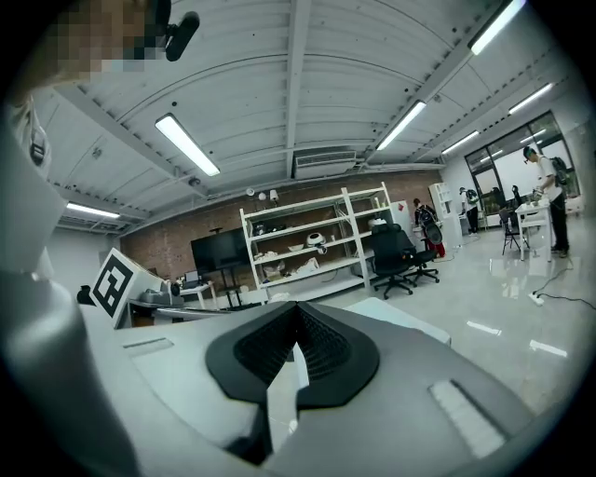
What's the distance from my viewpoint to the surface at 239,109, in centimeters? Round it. About 130 cm from the camera.
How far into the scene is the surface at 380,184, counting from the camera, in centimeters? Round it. The surface at 380,184 sits about 342 cm away.
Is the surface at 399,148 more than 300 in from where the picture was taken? No
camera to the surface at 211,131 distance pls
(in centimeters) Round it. The depth is 147 cm.
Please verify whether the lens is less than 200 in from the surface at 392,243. Yes
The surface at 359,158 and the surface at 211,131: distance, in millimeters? It's about 3008 mm.
